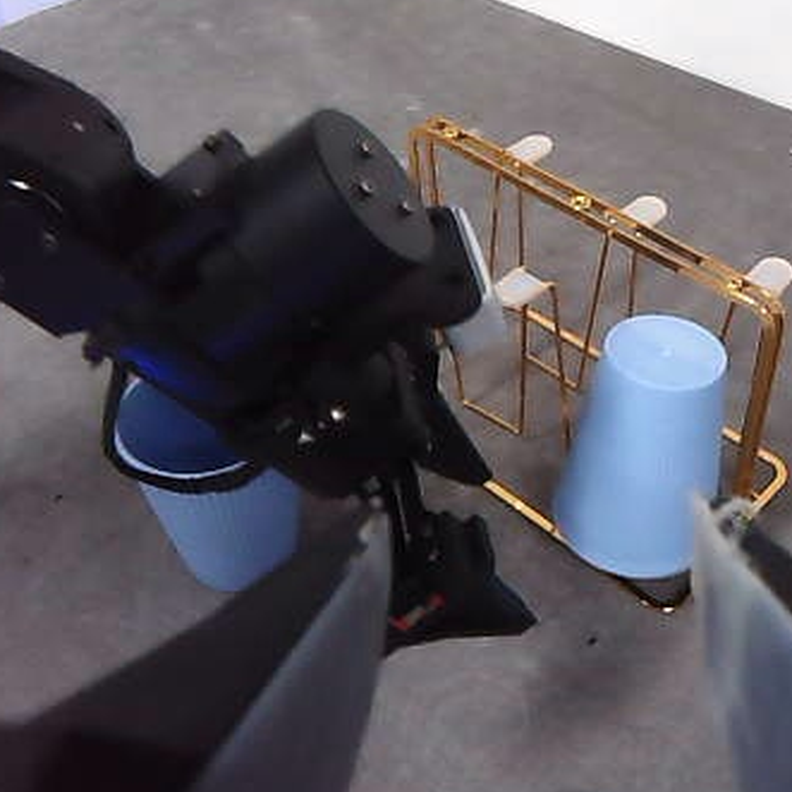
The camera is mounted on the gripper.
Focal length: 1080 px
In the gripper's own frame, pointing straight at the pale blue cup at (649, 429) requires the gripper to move down.
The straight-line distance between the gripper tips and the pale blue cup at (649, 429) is 13 inches.
